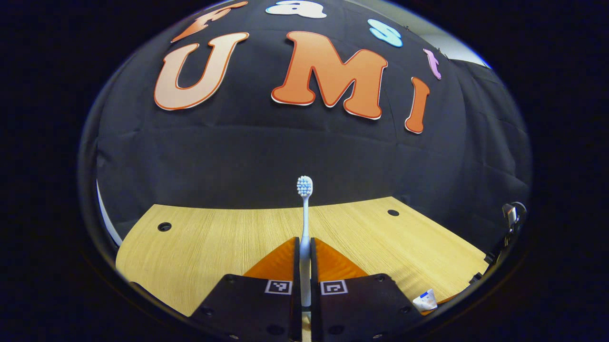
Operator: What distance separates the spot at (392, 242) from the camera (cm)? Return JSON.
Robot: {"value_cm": 38.1}
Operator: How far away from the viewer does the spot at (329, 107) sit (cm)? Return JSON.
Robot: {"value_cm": 45.1}
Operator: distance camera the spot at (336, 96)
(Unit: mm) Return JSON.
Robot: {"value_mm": 439}
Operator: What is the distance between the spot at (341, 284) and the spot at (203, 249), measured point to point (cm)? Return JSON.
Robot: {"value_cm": 40.7}
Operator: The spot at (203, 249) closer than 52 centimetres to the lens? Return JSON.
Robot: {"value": true}
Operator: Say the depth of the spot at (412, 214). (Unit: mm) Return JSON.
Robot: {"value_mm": 559}
